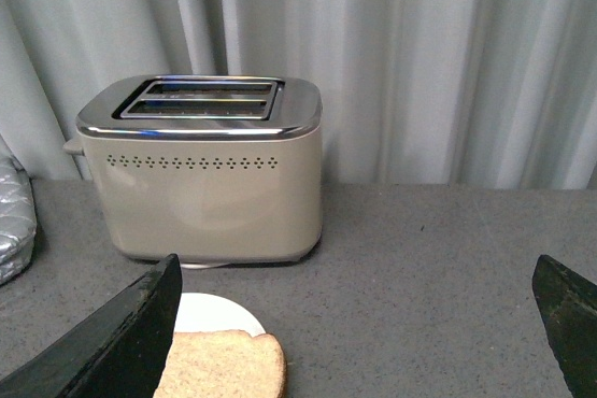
Looking at the image, are the gripper's fingertips to the left or to the right of the toaster?
A) left B) right
B) right
Hey, how would you shift the bread at (x=221, y=374) so it ends up where the toaster at (x=203, y=164) is? Use the camera's left/right, up/down and forward/back.
A) right by 2.9 cm, down by 18.0 cm and forward by 5.9 cm B) left by 2.9 cm, down by 18.0 cm and forward by 5.9 cm C) right by 2.9 cm, up by 18.0 cm and forward by 5.9 cm D) left by 2.9 cm, up by 18.0 cm and forward by 5.9 cm
D) left by 2.9 cm, up by 18.0 cm and forward by 5.9 cm
In the frame, are the gripper jaws left or right of the plate at (x=203, y=312)?
A) left B) right
B) right
